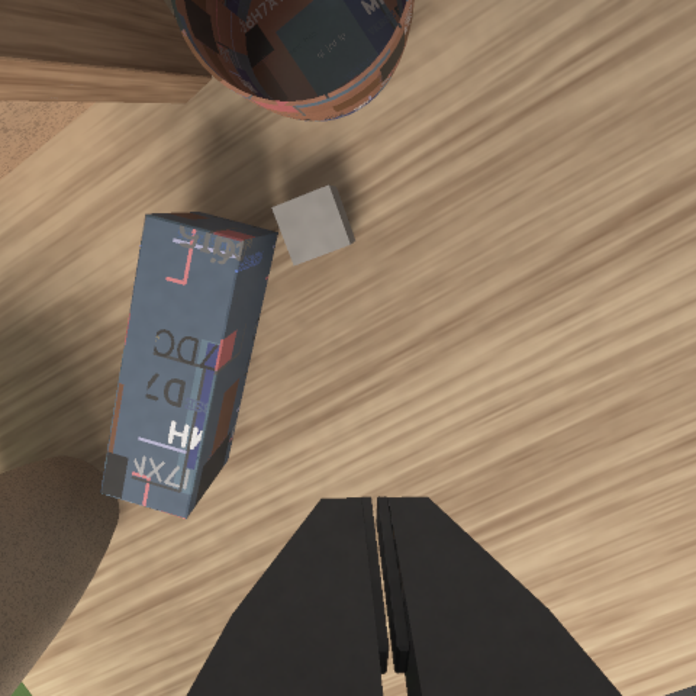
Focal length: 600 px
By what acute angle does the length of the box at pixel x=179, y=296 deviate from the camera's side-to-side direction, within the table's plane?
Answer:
76 degrees.
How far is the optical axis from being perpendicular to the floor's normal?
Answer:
75 degrees.
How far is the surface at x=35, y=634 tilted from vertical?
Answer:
1 degree.
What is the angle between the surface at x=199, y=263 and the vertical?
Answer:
90 degrees.
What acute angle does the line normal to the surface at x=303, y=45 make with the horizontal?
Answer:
90 degrees.
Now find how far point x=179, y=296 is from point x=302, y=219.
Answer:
6 centimeters.
